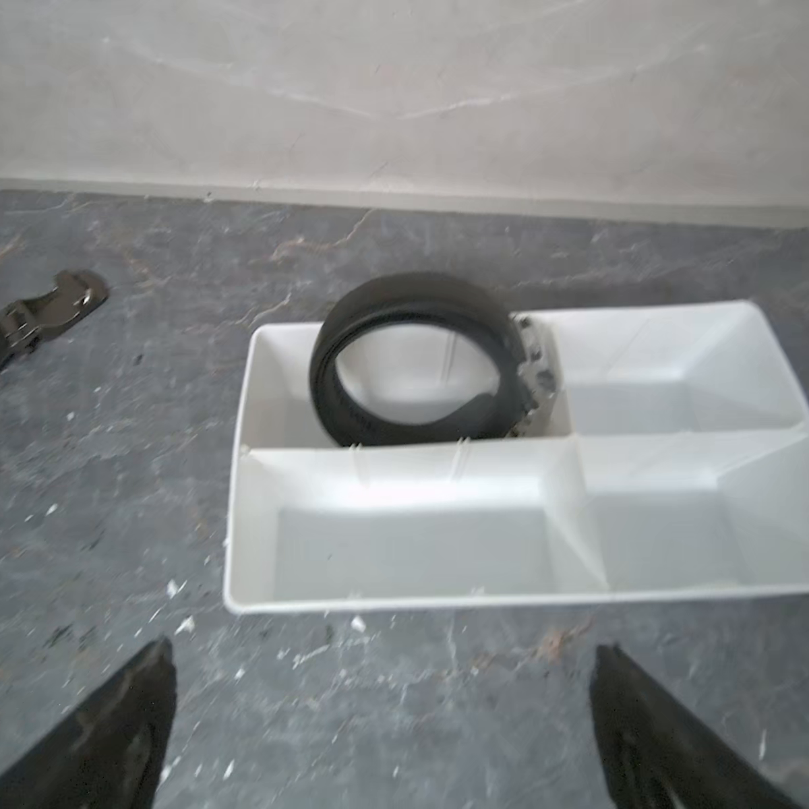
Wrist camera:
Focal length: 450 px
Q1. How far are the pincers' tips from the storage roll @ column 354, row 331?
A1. 18.1 centimetres, roughly.

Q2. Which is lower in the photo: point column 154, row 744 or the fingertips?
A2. Point column 154, row 744 is lower in the photo.

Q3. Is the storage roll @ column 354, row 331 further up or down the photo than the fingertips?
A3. The storage roll @ column 354, row 331 is further up in the photo.

